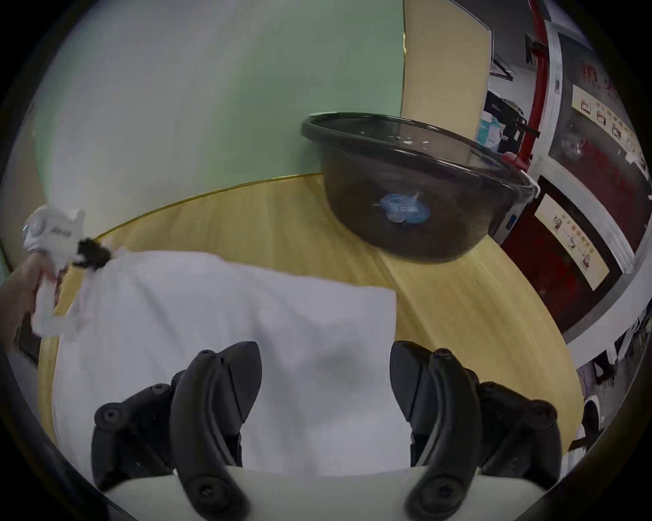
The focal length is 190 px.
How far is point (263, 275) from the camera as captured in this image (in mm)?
232

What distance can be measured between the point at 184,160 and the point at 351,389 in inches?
19.44

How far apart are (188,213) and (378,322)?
41.4 cm

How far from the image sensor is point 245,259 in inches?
9.89

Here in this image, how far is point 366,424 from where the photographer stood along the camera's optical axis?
123 millimetres

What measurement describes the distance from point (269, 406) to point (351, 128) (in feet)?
1.456

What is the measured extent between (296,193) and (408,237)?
25.5cm

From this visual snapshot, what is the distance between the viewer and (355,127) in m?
0.325

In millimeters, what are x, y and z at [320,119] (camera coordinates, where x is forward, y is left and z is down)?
(274, 9, -242)

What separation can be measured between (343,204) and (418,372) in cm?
20.6

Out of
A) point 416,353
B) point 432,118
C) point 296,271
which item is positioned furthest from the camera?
point 432,118

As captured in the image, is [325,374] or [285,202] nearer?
[325,374]

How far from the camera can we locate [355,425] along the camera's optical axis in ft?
0.402

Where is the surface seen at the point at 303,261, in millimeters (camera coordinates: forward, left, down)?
(249, 30, 1)

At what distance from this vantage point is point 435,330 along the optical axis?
0.182m

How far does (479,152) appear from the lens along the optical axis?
0.263 metres

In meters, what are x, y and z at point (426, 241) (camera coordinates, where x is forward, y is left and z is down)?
(0.194, -0.110, -0.021)

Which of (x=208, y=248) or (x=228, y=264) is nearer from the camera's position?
(x=228, y=264)

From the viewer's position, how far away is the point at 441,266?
0.802 feet

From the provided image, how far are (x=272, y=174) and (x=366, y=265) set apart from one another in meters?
0.309

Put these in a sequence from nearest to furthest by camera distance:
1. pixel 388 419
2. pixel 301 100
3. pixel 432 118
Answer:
pixel 388 419, pixel 301 100, pixel 432 118

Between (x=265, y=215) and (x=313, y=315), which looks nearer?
(x=313, y=315)

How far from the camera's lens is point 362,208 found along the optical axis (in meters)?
0.208
